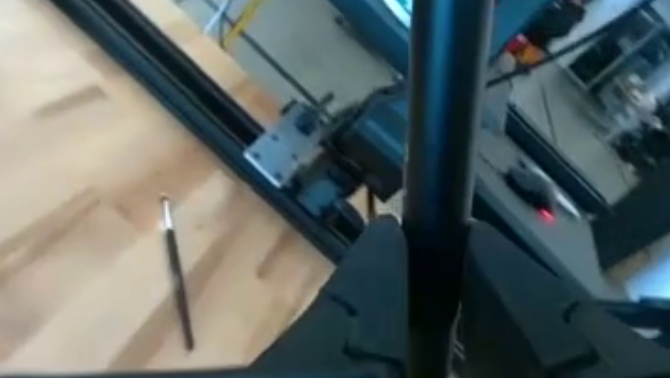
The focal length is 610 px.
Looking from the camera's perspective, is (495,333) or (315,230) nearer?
(495,333)

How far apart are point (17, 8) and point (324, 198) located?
327 millimetres

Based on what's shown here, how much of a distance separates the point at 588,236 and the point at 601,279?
12.5cm

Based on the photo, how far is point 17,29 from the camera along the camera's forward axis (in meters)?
0.536

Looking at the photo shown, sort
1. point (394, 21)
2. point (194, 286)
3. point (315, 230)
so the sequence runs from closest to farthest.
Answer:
point (194, 286) → point (315, 230) → point (394, 21)

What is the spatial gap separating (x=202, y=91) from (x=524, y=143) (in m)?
0.758

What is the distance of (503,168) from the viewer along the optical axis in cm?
100.9

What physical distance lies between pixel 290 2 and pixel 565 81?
225.8 centimetres

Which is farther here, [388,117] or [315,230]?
[315,230]

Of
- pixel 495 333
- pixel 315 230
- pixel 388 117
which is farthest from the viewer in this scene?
pixel 315 230

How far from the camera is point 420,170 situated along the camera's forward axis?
0.097 meters

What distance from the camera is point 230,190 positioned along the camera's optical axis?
1.965 feet

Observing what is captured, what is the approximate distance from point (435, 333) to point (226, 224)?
47.4 cm

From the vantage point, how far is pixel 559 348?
6.3 centimetres

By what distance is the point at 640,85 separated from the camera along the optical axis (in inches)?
164.45

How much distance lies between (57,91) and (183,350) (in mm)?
243

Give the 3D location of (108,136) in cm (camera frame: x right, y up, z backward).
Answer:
(-19.1, 4.6, -53.1)

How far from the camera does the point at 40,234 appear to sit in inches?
16.87

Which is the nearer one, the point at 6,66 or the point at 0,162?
the point at 0,162

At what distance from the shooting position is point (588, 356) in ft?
0.202

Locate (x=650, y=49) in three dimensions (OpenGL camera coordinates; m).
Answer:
(2.256, 0.991, -4.113)

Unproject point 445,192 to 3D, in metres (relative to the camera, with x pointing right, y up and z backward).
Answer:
(0.018, -0.001, -0.096)

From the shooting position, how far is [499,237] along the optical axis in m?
0.095
